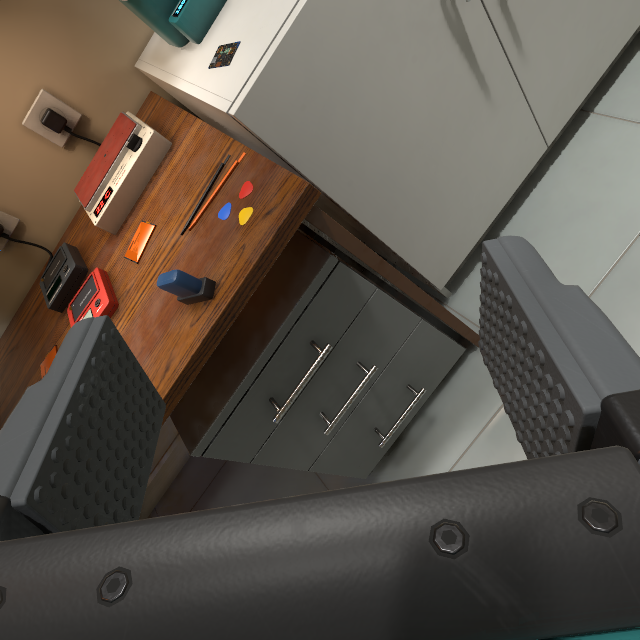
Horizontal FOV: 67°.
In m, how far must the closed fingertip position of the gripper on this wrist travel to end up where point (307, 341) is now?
0.71

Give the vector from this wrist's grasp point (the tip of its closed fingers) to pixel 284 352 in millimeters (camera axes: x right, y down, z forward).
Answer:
(-57, 52, 689)

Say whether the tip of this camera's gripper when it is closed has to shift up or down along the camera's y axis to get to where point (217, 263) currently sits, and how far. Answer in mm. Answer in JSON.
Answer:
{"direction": "up", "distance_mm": 85}

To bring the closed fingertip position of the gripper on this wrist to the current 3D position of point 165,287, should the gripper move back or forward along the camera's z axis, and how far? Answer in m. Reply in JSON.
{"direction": "forward", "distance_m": 0.517}

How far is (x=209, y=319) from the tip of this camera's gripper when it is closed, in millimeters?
546

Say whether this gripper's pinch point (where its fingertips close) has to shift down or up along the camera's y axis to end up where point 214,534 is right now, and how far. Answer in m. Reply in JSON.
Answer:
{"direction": "down", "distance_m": 0.026}

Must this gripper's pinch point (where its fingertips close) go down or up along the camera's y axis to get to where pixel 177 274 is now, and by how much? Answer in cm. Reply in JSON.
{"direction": "up", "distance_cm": 6.3}

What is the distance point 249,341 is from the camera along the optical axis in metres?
0.82

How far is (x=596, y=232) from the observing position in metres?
1.11

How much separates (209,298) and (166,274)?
65mm

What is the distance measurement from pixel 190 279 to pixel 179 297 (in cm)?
5.2

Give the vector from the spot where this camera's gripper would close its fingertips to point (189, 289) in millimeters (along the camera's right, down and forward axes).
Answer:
(-172, -45, 517)

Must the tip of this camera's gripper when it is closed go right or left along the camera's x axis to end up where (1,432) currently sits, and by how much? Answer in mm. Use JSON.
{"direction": "left", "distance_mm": 61}

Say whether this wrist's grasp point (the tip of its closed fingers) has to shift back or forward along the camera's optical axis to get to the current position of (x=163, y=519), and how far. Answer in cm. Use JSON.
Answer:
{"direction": "back", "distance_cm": 6.3}

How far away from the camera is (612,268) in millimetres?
1067

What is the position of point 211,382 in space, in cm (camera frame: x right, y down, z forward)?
(-19.2, 11.1, 84.9)

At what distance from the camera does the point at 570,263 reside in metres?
1.12

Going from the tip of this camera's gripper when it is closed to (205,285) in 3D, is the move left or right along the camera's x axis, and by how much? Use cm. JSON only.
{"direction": "left", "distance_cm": 15.3}

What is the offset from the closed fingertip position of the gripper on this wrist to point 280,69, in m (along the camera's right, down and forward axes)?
(-0.054, -0.372, 0.573)
